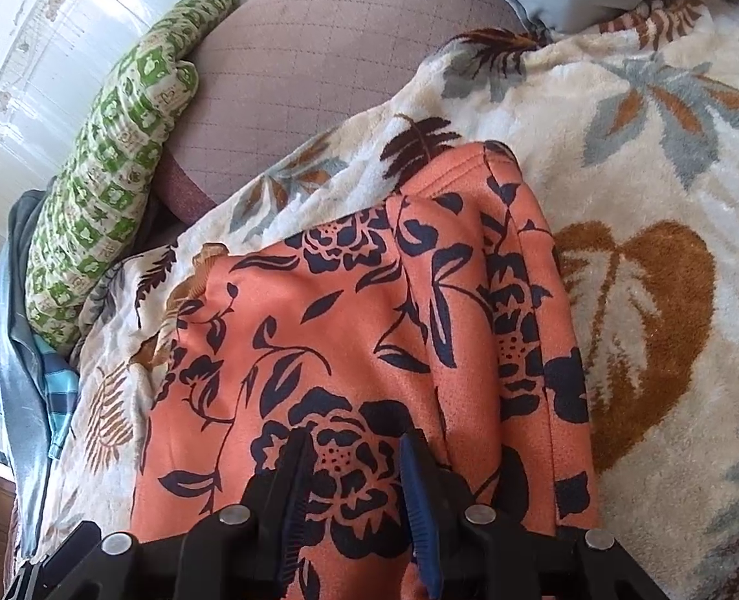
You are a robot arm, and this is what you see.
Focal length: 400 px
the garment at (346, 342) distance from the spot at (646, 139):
0.211 meters
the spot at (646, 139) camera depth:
0.181 meters
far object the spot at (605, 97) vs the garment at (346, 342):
the spot at (605, 97)
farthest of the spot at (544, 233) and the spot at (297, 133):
the spot at (297, 133)
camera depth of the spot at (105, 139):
0.380 meters
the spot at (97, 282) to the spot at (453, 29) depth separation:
0.154 meters
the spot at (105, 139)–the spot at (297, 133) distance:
0.242 meters
